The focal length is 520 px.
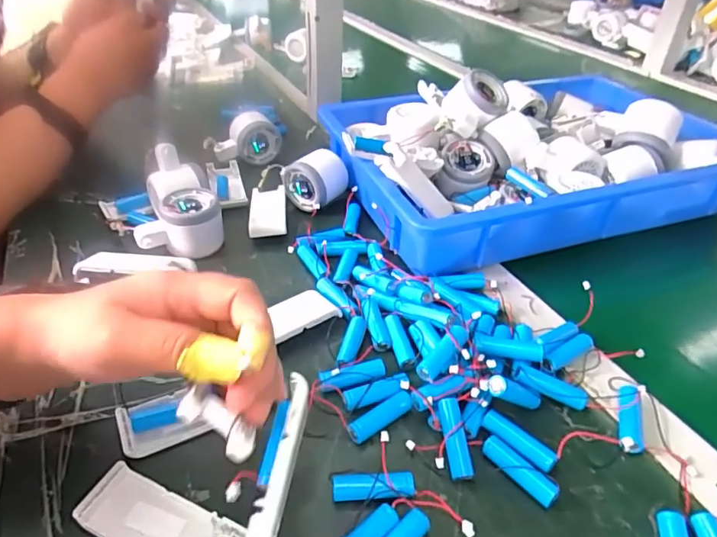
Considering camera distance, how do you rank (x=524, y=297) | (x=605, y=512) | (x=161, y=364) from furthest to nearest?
(x=524, y=297) → (x=605, y=512) → (x=161, y=364)

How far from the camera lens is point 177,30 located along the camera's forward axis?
3.619ft

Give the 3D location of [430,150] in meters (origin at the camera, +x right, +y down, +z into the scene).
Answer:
(0.075, -0.125, 0.547)

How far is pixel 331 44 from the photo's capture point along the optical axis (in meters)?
1.099

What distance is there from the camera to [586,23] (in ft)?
3.960

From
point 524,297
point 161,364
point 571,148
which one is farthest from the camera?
point 571,148

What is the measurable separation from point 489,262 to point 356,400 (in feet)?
0.652

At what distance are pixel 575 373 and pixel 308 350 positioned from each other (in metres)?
0.207

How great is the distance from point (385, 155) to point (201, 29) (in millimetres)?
851

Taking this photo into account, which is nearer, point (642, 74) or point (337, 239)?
point (337, 239)

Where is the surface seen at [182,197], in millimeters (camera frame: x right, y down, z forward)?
(-175, -71, 504)

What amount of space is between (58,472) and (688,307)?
0.616 metres

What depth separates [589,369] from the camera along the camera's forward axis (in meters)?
0.412

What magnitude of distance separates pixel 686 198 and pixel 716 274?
0.327 feet

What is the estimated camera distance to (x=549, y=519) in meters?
0.329

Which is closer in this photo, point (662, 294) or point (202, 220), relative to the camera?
point (202, 220)

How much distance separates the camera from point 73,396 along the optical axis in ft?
1.252

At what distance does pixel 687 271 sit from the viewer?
0.589 m

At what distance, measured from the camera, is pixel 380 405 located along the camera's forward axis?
1.240 feet

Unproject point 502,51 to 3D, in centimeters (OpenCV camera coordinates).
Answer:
(38.2, -58.1, 138.7)

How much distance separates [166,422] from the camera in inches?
14.13

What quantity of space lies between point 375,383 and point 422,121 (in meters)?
0.290
